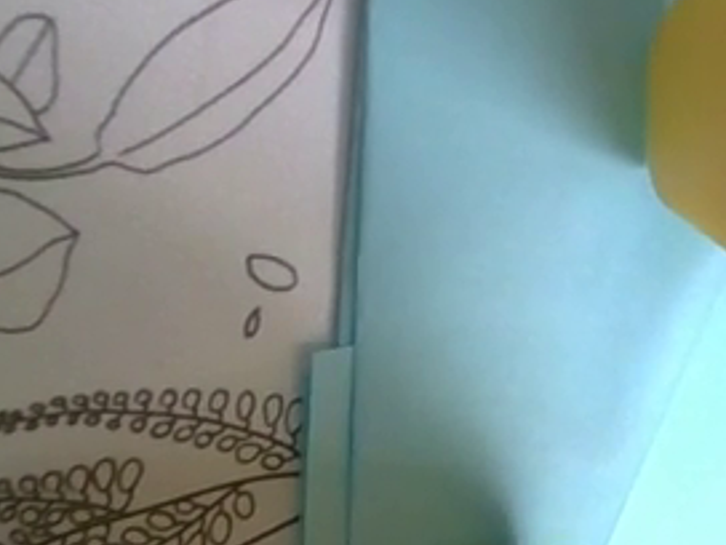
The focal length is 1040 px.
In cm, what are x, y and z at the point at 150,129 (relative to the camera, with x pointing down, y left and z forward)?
(-1.0, 1.4, 7.1)

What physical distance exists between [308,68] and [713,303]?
2.16 inches

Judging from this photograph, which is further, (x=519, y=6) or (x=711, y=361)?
(x=711, y=361)

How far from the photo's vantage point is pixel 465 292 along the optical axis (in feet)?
0.29

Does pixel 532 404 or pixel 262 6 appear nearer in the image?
pixel 262 6

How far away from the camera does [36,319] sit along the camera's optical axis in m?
0.07

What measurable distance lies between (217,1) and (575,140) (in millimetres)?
36

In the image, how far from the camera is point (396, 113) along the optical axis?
0.266ft

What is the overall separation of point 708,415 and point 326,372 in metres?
0.05

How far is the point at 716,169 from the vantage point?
0.246ft

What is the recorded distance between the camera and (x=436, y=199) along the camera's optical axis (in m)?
0.09

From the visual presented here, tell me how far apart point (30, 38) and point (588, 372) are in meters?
0.06

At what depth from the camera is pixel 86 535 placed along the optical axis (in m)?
0.08

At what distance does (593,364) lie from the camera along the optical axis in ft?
0.33

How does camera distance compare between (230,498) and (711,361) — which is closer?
(230,498)

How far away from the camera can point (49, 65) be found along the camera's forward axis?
6.7 centimetres

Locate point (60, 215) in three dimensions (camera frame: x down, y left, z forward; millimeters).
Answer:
(-4, 19, 69)

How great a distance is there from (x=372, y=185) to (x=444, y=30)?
1.4cm

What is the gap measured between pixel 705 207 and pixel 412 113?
0.079 feet

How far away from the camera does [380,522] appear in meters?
0.09

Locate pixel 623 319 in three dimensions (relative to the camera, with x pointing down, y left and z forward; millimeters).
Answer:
(5, -26, 100)
